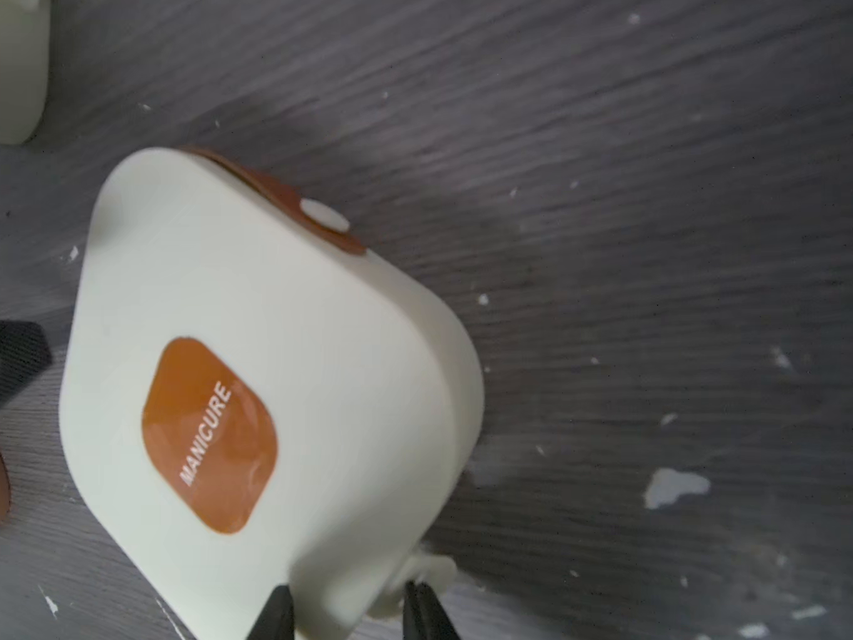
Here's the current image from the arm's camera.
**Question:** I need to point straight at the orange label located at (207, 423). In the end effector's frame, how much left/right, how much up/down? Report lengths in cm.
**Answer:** 3.6 left, 3.5 up

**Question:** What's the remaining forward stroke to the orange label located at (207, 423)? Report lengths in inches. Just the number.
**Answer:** 0.6

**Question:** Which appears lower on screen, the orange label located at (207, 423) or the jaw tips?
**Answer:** the jaw tips

